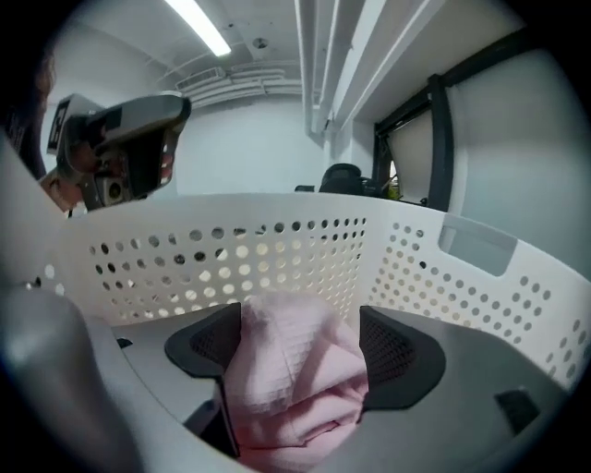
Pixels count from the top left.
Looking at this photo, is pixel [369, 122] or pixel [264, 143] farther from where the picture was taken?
pixel [264, 143]

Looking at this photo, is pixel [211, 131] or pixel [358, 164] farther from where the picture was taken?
pixel [211, 131]

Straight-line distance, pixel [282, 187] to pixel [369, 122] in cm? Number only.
175

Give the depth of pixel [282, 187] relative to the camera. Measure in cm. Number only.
250

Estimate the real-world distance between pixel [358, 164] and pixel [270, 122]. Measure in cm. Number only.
192

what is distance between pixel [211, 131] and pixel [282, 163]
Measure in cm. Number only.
164

